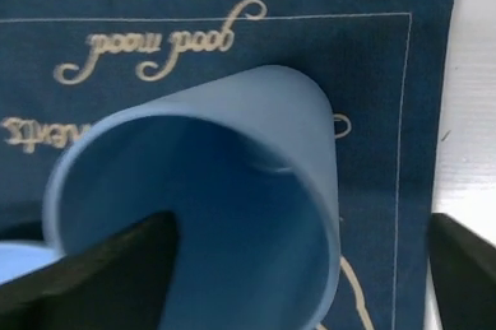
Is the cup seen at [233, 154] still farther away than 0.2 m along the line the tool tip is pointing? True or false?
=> false
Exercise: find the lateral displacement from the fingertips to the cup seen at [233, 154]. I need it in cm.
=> Close to 4.0 cm to the left.
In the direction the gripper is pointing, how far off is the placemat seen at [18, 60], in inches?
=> Approximately 5.0 in.
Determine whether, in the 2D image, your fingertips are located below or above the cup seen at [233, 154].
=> The fingertips appear below the cup seen at [233, 154] in the 2D image.
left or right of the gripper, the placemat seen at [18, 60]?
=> Left, as far as I can tell.
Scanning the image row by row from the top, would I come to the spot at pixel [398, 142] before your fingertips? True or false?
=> True.
